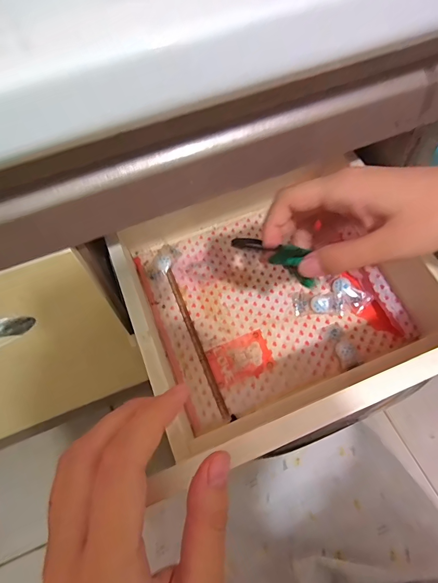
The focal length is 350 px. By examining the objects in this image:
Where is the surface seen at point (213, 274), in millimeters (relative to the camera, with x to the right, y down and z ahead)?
(-6, -19, 390)

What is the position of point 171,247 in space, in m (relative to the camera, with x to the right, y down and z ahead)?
(-0.054, -0.050, 0.401)

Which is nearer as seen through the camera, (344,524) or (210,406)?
(210,406)

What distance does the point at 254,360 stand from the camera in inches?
13.75

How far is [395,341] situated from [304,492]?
212mm

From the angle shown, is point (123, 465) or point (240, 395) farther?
point (240, 395)

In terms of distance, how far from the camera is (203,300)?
0.38 metres

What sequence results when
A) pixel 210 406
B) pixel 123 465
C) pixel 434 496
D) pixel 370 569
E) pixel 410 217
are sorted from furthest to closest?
pixel 434 496 → pixel 370 569 → pixel 210 406 → pixel 410 217 → pixel 123 465

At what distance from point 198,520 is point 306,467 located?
0.32 metres

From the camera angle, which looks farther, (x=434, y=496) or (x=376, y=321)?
(x=434, y=496)

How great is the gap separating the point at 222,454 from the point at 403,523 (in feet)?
1.18

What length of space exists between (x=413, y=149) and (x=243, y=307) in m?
0.21

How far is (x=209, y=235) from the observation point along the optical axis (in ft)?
1.35

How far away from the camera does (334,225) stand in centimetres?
27.1

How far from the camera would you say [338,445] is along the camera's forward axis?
43.1 cm

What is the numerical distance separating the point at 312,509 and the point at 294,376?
0.610 feet

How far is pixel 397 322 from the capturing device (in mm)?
347

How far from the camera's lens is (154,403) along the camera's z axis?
0.495 feet

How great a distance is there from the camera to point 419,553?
1.230ft

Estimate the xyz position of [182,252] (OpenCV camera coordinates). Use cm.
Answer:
(-4.1, -4.4, 40.1)

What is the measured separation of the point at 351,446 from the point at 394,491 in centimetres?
6.6

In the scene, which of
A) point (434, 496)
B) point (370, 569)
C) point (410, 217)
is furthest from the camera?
point (434, 496)

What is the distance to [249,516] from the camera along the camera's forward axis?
0.40m
